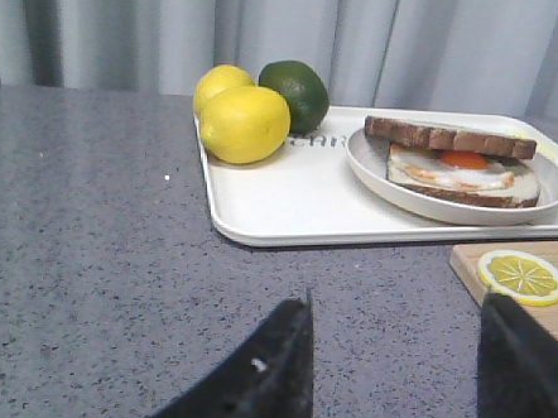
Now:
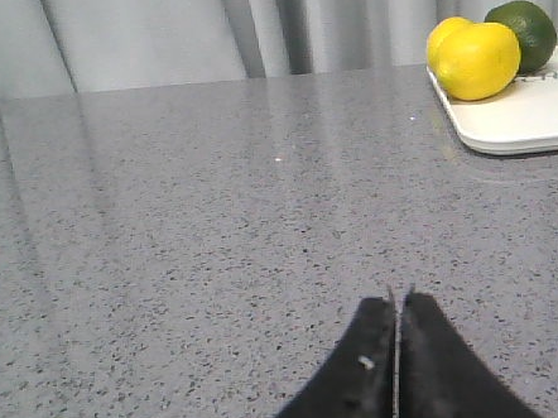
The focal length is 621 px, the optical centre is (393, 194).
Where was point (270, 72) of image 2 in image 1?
[6, 78]
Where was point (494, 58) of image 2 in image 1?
[261, 129]
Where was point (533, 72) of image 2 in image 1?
[303, 134]
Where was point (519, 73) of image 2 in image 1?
[289, 135]
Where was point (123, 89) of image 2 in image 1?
out of view
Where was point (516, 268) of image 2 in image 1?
hidden
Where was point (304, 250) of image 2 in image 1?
[1, 374]
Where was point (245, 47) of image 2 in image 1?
out of view
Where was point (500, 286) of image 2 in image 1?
out of view
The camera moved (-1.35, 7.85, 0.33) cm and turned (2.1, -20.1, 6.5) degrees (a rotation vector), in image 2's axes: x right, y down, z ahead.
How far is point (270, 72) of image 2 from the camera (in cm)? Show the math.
Same point in image 1: (6, 78)
Lens distortion: small
With the camera's turn undone = (6, 78) rotated by (-2.1, 20.1, -6.5) degrees = (256, 143)
Disparity in y = 143 − 72 = 71 px
Pixels from centre = 143 − 194 = -51 px
Depth = (focal length × move down − pixels from centre × move ahead) ÷ disparity = (621 × 7.85 − (-51) × 0.33) ÷ 71 = (4874.85 − (-16.83)) ÷ 71 = 4891.68 ÷ 71 = 68.9 cm
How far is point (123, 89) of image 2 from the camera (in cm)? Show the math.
Same point in image 1: out of view, so can't triangulate
Depth by eye ≈ 69.6 cm
